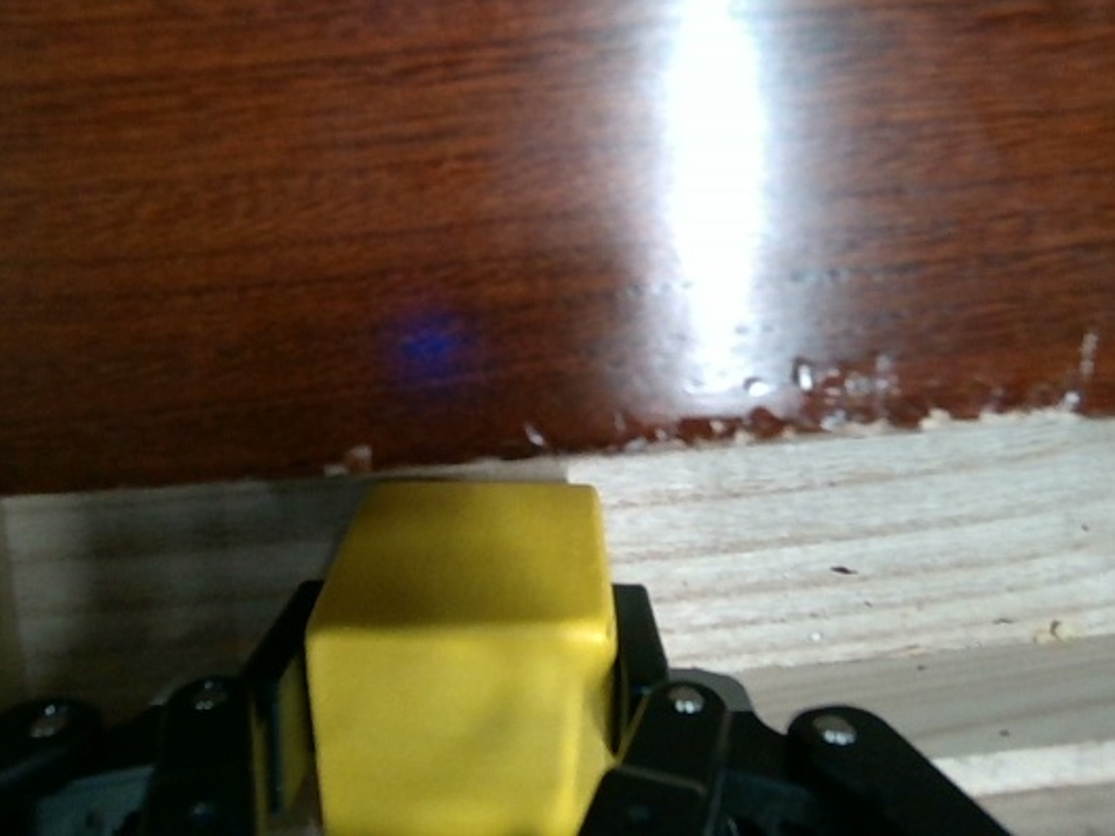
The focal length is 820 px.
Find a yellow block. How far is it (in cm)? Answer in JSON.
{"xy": [463, 625], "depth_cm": 12.8}
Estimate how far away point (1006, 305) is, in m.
0.101
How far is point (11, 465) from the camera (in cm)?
9.4
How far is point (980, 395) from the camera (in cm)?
10.1
